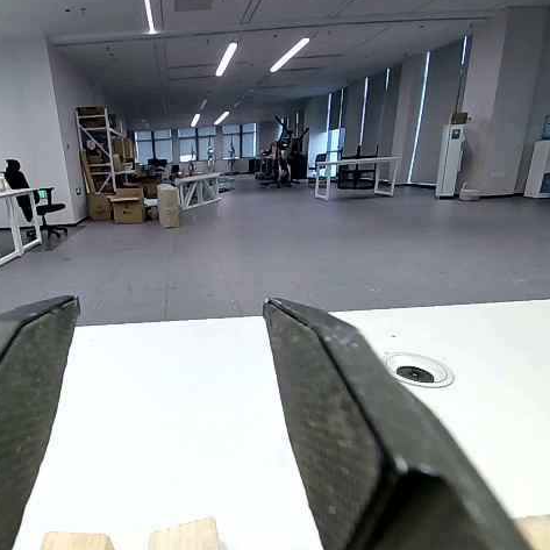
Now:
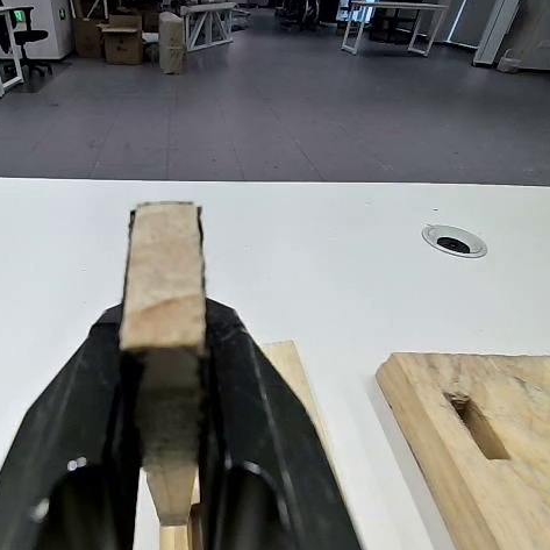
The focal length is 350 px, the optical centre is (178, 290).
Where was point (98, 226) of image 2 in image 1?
hidden
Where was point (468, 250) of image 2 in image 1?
[431, 379]
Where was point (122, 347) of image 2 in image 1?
on the gripper
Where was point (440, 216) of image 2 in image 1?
[398, 343]
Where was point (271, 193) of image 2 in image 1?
[225, 330]
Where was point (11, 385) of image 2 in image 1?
out of view
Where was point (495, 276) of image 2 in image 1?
[467, 408]
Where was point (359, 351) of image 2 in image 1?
[307, 524]
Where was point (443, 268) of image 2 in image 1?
hidden
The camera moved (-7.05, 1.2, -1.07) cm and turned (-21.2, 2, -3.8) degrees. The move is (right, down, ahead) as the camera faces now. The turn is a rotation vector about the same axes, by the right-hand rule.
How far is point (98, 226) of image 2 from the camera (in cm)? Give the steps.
Same point in image 1: hidden, so can't triangulate
Depth by eye ~ 37.4 cm
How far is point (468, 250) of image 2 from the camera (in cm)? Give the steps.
Same point in image 1: (431, 379)
Lens distortion: small
Corrected for the turn = (431, 379) rotated by (21.2, -2, 3.8) degrees = (403, 262)
Disparity in x = 403 - 468 = -65 px
Pixels from centre = 403 - 178 = 225 px
Depth = (focal length * move right - pixels from centre * move ahead) / disparity = (350 * (-7.05) - 225 * (-1.07)) / (-65) = (-2467.5 - (-240.75)) / (-65) = -2226.75 / (-65) = 34.3 cm
